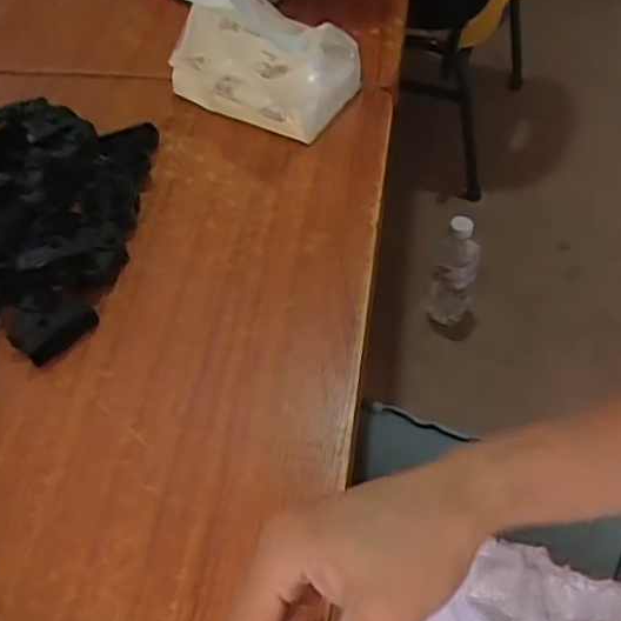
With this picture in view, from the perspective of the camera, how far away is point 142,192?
1.631 ft

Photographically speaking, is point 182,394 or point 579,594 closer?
point 579,594

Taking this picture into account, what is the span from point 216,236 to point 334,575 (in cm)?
27.6

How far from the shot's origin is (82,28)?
65.1 centimetres

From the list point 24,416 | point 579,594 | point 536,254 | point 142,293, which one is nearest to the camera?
point 579,594

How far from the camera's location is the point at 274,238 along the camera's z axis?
46.7cm

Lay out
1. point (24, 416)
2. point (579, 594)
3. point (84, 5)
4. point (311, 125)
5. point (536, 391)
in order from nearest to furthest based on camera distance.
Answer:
point (579, 594), point (24, 416), point (311, 125), point (84, 5), point (536, 391)

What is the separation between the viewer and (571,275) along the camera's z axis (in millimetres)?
1199

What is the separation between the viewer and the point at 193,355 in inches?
16.25

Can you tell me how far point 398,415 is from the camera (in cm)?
52.5

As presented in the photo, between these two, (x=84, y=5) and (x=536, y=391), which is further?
(x=536, y=391)

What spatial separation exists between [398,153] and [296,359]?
34.75 inches

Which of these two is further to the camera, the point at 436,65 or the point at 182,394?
the point at 436,65

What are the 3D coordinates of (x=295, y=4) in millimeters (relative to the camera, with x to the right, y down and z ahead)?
(-14, -290, 637)

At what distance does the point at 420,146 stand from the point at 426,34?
209 mm

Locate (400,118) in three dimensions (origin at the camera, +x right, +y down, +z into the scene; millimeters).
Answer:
(156, -334, 1178)

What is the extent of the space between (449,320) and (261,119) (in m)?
0.690

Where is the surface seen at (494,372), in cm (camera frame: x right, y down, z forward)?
(28.3, 9.5, 106.0)

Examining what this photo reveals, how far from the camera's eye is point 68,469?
1.225 feet

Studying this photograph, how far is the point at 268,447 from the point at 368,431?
0.169 m

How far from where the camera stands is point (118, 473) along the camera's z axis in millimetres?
371

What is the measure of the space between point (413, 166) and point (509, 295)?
0.286 m

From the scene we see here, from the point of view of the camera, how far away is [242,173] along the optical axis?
0.493 meters
